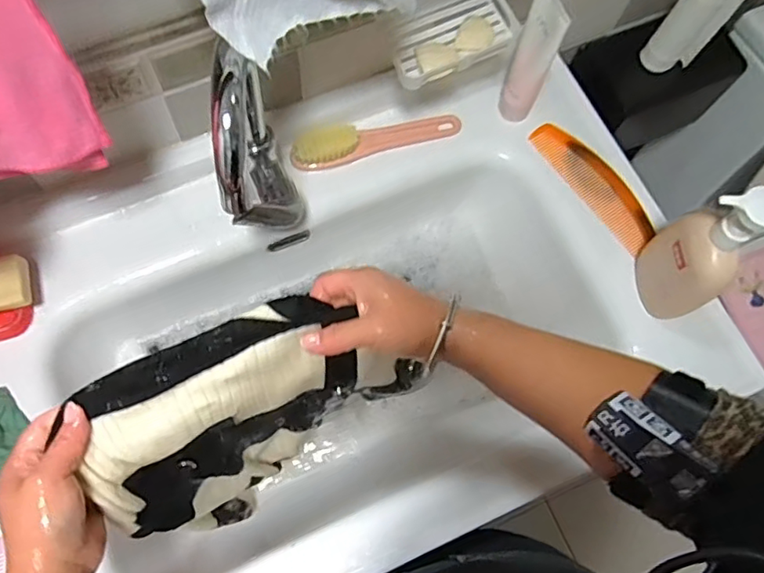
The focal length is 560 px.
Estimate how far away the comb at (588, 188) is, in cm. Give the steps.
Opposite edges: (543, 125), (648, 241)
True size ≈ 18.2 cm
Size in the image = sqrt((648 - 543)^2 + (241 - 125)^2) = 156 px
Depth = focal length * true size / size in the image = 560 * 18.2 / 156 = 65.3 cm
